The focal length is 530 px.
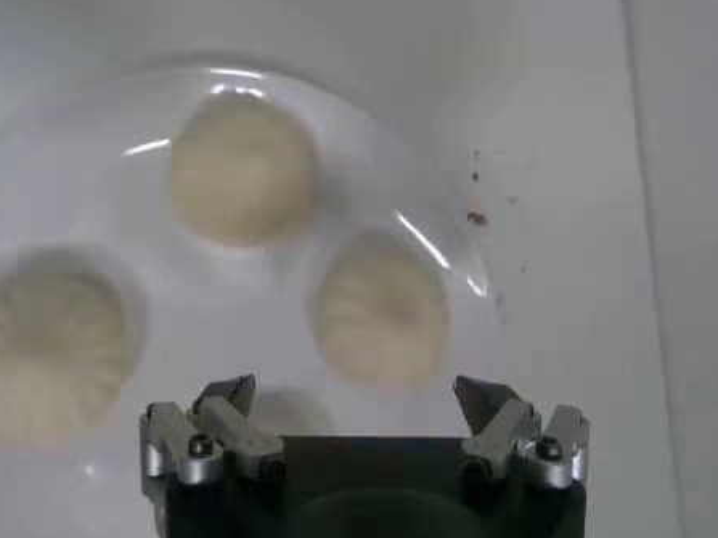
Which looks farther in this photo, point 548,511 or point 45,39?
point 45,39

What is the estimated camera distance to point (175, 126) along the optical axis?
292 mm

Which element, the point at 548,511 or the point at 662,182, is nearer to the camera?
the point at 548,511

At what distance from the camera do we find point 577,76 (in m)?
0.41

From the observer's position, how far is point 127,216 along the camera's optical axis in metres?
0.28

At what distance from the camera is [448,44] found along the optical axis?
37.8 cm

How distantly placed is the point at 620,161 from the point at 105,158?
364mm

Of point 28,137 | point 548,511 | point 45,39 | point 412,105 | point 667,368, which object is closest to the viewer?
point 548,511

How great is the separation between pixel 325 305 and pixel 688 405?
0.28 meters

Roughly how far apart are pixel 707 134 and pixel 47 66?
0.48m

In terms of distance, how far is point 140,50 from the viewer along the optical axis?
305mm

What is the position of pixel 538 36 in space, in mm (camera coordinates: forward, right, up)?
(406, 135, 176)

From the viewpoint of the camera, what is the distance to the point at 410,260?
0.33 meters

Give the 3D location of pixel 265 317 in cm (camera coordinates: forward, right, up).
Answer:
(30.6, -5.4, -2.8)

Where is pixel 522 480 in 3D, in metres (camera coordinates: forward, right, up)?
(0.154, 0.046, -0.060)

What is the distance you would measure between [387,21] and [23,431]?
325 mm

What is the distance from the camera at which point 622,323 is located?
15.53 inches

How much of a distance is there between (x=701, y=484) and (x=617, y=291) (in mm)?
148

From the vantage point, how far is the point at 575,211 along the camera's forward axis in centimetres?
39.5

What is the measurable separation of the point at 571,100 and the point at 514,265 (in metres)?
0.14

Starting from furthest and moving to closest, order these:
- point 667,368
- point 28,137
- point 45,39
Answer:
1. point 667,368
2. point 45,39
3. point 28,137

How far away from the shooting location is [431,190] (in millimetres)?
330

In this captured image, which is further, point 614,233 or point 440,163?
point 614,233
